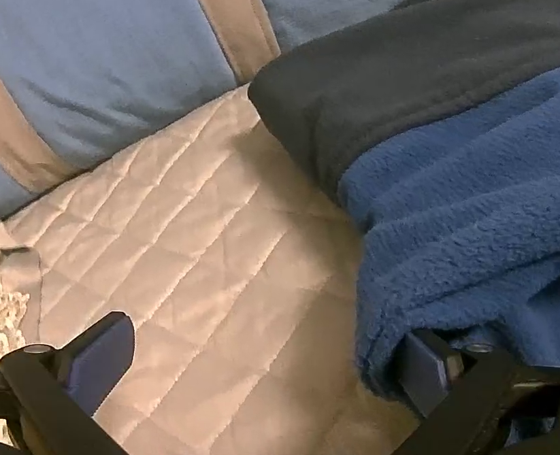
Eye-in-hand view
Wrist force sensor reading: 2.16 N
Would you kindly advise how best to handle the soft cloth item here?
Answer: Pinch an edge and lift gently.
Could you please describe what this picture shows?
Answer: A gripper is holding a fold of blue, fuzzy fabric with a dark grey section over a beige quilted surface, with blue and tan fabric behind it.
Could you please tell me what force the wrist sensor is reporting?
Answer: The wrist sensor is reporting a force of 2.16 N.
Need to know if the bed at column 196, row 243 is further from the camera than pixel column 71, row 52. Format: JSON
Answer: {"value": false}
Length of the straight line joining pixel column 284, row 57 and the bed at column 196, row 243 in millimeters? No need to be exact. Format: JSON
Answer: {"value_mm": 120}
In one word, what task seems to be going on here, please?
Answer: Folding
